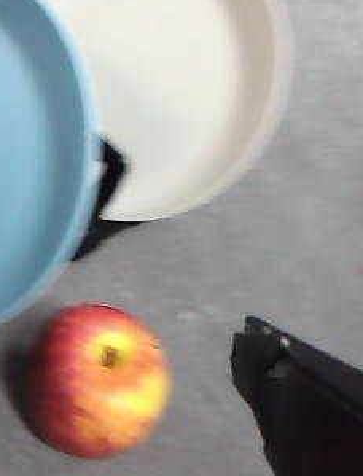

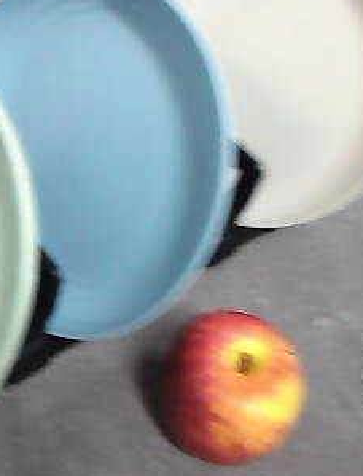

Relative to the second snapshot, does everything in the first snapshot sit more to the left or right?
Left
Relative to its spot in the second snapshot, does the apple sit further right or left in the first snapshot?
Left
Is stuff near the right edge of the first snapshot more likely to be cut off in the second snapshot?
Yes
